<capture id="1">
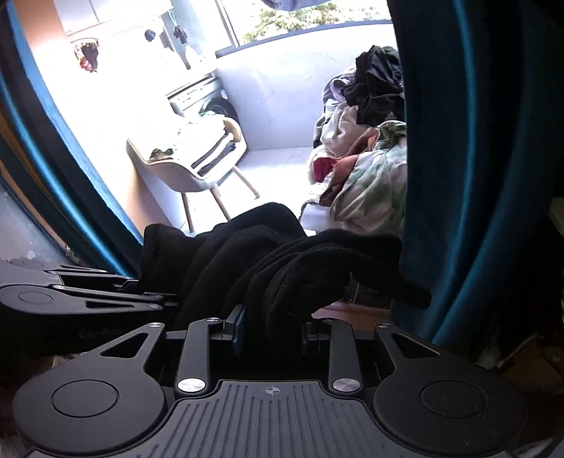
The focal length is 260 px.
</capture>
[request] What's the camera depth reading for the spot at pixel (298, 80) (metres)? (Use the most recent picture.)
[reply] 1.78 meters.
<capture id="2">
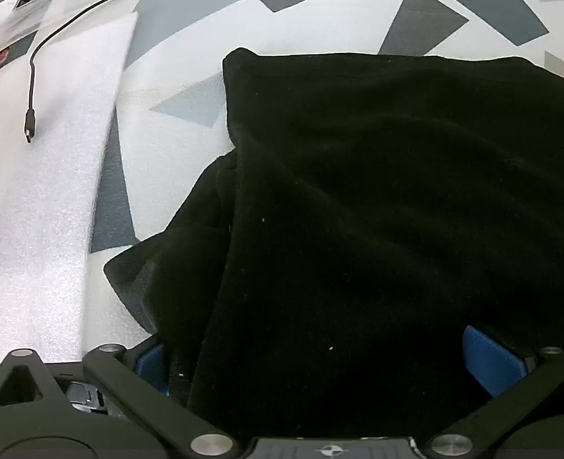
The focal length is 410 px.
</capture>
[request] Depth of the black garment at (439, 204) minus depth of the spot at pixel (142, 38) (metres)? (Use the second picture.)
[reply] -0.10 meters.
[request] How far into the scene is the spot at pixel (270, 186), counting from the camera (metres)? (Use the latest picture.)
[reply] 0.16 meters.
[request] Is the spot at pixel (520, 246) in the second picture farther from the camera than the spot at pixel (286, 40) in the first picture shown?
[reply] Nope.
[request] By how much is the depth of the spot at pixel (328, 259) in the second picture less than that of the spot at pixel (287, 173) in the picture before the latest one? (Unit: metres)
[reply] 1.90 meters.
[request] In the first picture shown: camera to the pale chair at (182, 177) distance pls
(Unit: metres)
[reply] 1.36 meters.
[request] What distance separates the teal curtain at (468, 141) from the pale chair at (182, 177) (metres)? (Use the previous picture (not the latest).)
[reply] 1.34 meters.
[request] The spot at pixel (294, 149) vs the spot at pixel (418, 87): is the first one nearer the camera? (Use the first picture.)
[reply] Nope.
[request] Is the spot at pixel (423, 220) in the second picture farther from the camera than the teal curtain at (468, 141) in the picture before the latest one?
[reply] Nope.
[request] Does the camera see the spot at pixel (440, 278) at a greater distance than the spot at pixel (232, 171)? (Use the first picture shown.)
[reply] Nope.
